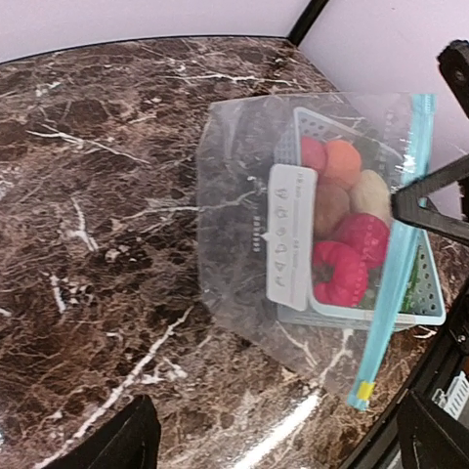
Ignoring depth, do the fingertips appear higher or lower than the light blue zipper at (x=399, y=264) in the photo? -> In the photo, the fingertips appear lower than the light blue zipper at (x=399, y=264).
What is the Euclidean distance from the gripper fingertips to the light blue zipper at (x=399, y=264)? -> 13.2 cm in a straight line.
